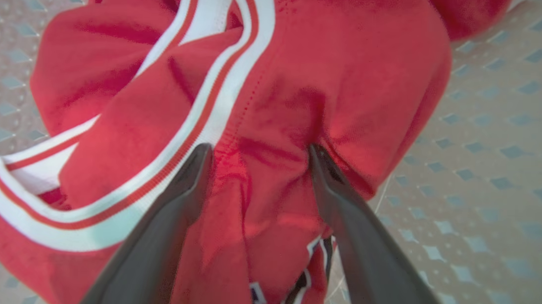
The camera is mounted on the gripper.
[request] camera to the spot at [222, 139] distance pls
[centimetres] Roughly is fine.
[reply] That's 9 cm.
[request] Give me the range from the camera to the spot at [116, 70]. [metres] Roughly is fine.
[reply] Approximately 0.10 m.
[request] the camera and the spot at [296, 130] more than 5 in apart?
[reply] no
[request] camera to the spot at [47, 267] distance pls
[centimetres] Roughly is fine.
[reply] Somewhere near 9 cm.
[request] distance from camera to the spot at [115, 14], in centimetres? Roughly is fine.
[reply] Around 10 cm.
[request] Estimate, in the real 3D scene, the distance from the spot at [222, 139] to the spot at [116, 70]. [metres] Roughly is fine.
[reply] Around 0.06 m, point to point.
